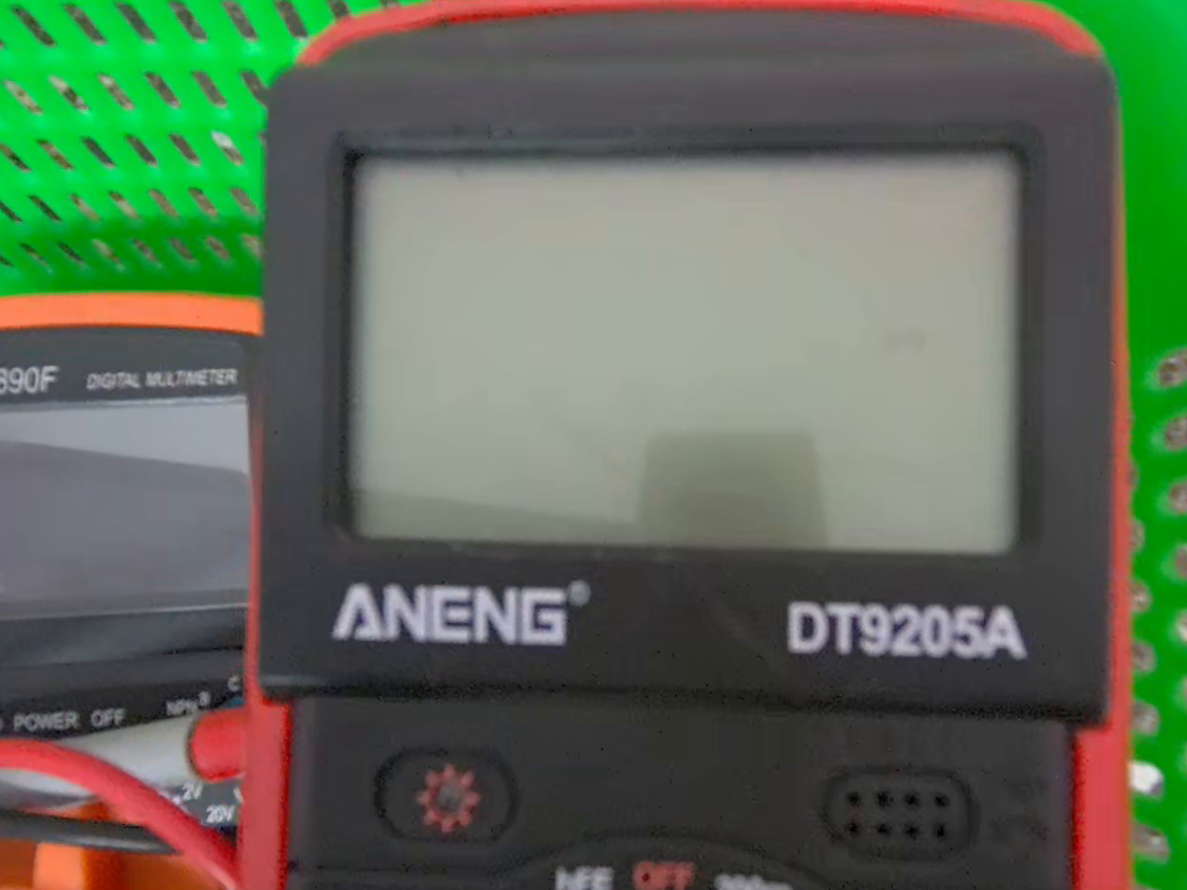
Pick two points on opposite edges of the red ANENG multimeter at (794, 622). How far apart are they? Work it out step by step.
Real size ≈ 7.4 cm
Edges: (254, 622), (1126, 622)
Size in the image = 1126 - 254 = 872 px
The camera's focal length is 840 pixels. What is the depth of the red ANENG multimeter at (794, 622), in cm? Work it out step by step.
Depth = focal length × real size / size in the image = 840 × 7.4 / 872 = 7.1 cm
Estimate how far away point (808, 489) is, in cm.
7.2
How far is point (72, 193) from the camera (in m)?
0.15
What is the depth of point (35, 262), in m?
0.17
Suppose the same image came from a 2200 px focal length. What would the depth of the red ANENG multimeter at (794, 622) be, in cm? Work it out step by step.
Depth = focal length × real size / size in the image = 2200 × 7.4 / 872 = 18.7 cm
